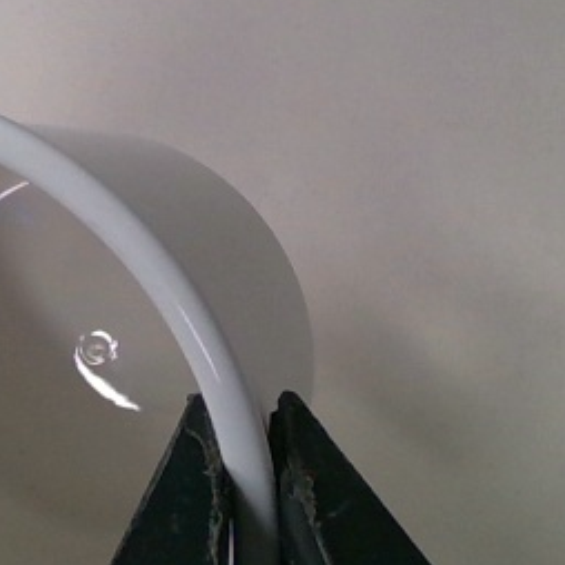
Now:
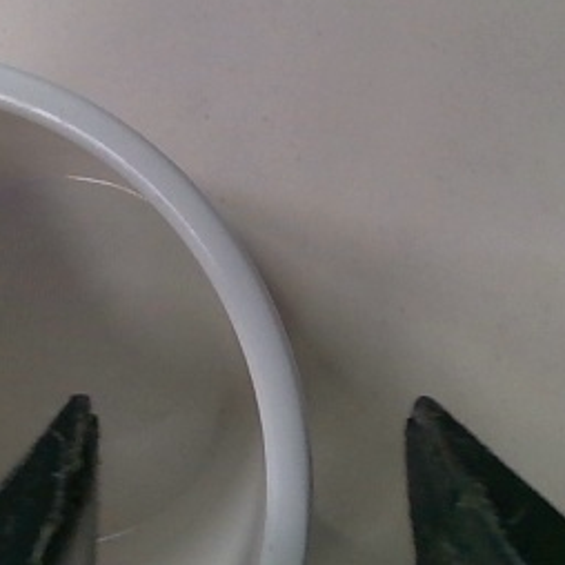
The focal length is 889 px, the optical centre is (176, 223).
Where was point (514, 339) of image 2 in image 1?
[533, 360]
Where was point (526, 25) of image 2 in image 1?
[520, 104]
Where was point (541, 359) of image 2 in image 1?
[556, 375]
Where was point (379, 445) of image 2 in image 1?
[428, 456]
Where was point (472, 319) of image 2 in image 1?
[497, 346]
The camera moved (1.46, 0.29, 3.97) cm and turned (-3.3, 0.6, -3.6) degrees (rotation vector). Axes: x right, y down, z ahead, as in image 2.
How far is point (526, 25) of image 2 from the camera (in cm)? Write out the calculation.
Match in image 1: (520, 104)
Lens distortion: small
With the camera's turn undone = (520, 104) rotated by (3.3, -0.6, 3.6) degrees = (521, 74)
Shift in y = 74 - 25 = 49 px
Pixels from centre = 74 - 223 = -149 px
Depth = (focal length × move down - pixels from centre × move ahead) / shift = (889 × 0.29 - (-149) × 3.97) / 49 = (257.81 - (-591.53)) / 49 = 849.34 / 49 = 17.3 cm
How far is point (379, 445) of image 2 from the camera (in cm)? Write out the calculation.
Match in image 1: (428, 456)
Lens distortion: small
With the camera's turn undone = (428, 456) rotated by (3.3, -0.6, 3.6) degrees = (401, 416)
Shift in y = 416 - 445 = -29 px
Pixels from centre = 416 - 223 = 193 px
Depth = (focal length × move down - pixels from centre × move ahead) / shift = (889 × 0.29 - 193 × 3.97) / (-29) = (257.81 - 766.21) / (-29) = -508.4 / (-29) = 17.5 cm
